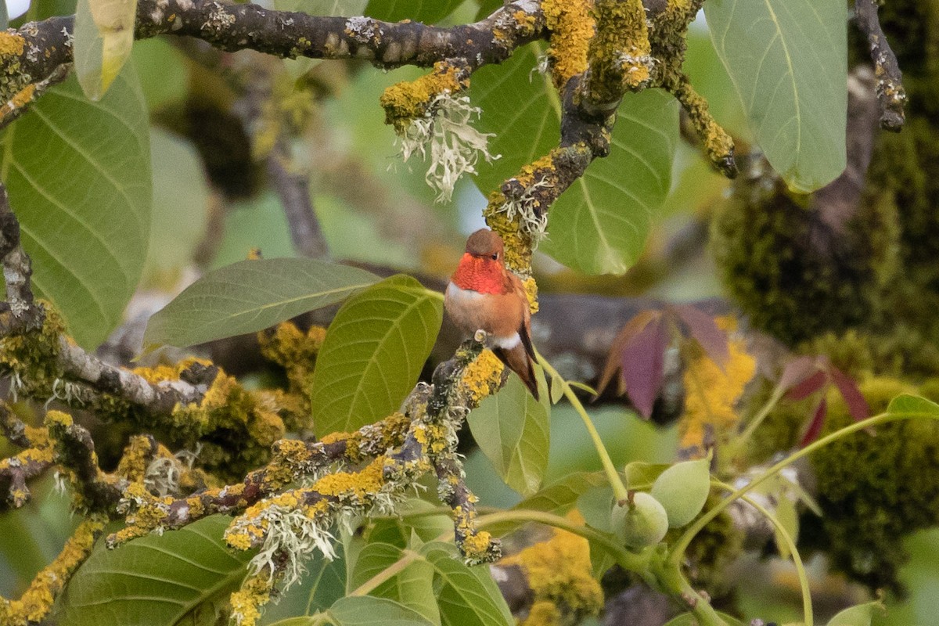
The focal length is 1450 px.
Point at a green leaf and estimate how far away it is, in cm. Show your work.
Location: (250, 300)
Edge pixels: (147, 325), (375, 275)
Size in pixels = sqrt((375 - 147)**2 + (325 - 275)**2) = 233 px
Physical size ~ 9.8 cm
Distance = focal length * physical size / size in pixels = 1450 * 9.8 / 233 = 61.0 cm
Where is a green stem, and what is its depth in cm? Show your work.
Location: (778, 467)
Edge pixels: (672, 546), (928, 413)
Size in pixels = sqrt((928 - 672)**2 + (546 - 413)**2) = 288 px
Physical size ~ 12.1 cm
Distance = focal length * physical size / size in pixels = 1450 * 12.1 / 288 = 60.9 cm
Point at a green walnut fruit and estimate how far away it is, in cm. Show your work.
Location: (684, 490)
Edge pixels: (668, 525), (699, 459)
Size in pixels = sqrt((699 - 668)**2 + (525 - 459)**2) = 73 px
Physical size ~ 2.9 cm
Distance = focal length * physical size / size in pixels = 1450 * 2.9 / 73 = 57.6 cm
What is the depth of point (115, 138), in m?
0.674
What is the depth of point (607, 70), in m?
0.512
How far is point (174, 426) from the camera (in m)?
0.675
